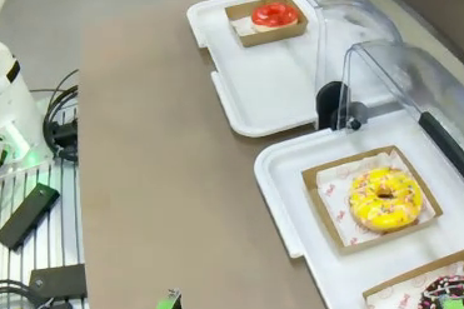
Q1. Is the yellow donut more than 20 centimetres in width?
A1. no

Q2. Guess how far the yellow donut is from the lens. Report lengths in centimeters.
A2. 56.0

